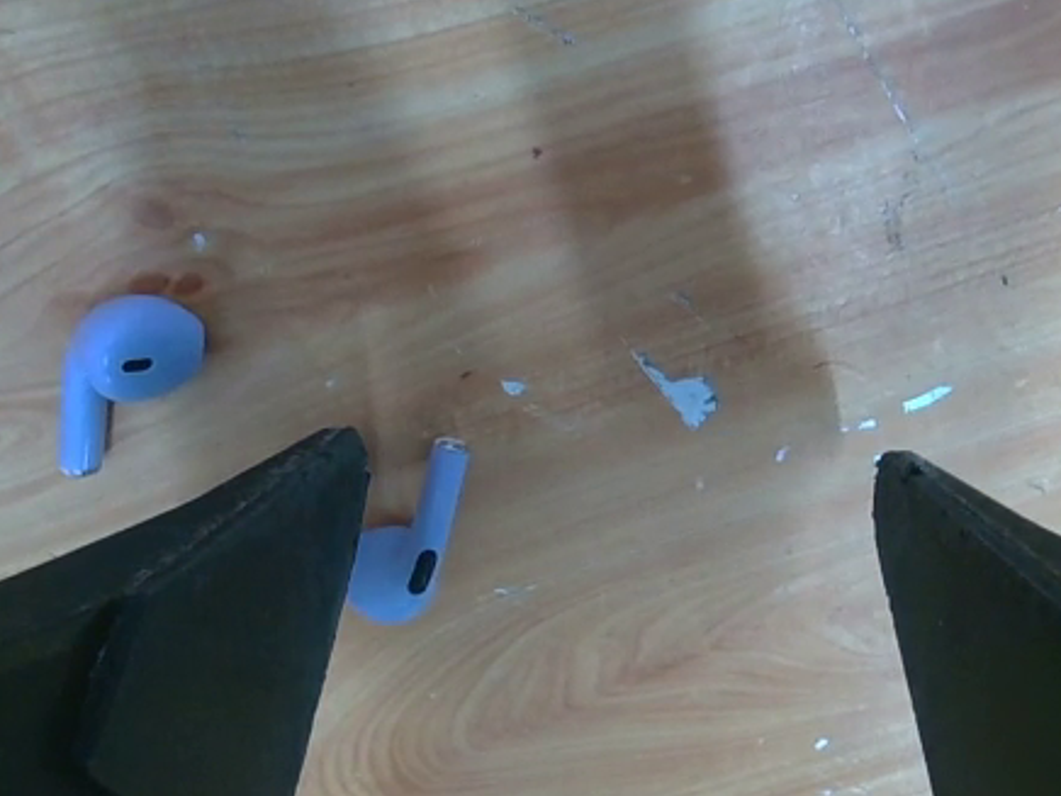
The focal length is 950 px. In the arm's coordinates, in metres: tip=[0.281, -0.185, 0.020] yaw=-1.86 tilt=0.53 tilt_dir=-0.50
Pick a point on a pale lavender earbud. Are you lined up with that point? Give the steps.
Pale lavender earbud: at (139, 346)
Going straight down, the gripper lands at: (605, 435)
Offset right in the image ≈ -0.067 m
Offset up in the image ≈ 0.022 m
Image right, in the arm's axes = (cos(yaw), sin(yaw)) = (cos(-1.86), sin(-1.86)) = (-0.285, -0.958)
Image up, in the arm's axes = (-sin(yaw), cos(yaw)) = (0.958, -0.285)
Move = offset right × image right + offset up × image up = -0.067 × (-0.285, -0.958) + 0.022 × (0.958, -0.285) = (0.040, 0.058) m
Target = tip + move = (0.281, -0.185) + (0.040, 0.058) = (0.321, -0.127) m
Length of the move = √(0.040² + 0.058²) = 0.070 m
Lined up (within 0.02 m)? 0.070 ≥ 0.02, so no
